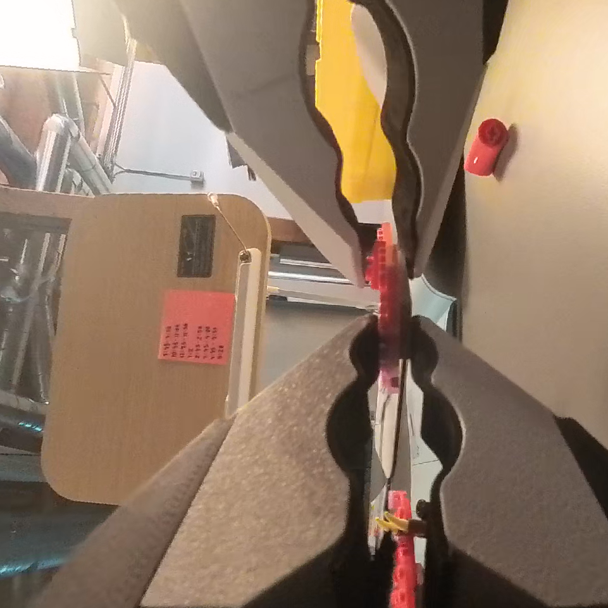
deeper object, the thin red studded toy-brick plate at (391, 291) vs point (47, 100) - point (47, 100)
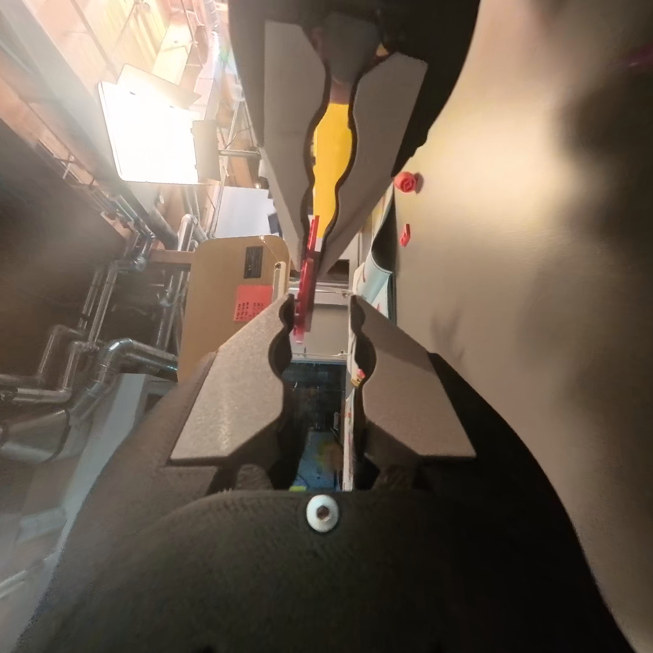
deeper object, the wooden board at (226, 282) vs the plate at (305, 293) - the wooden board
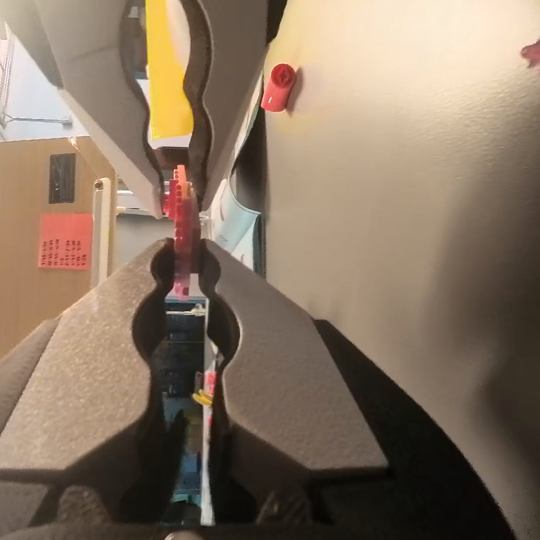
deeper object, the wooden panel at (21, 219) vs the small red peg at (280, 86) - the wooden panel
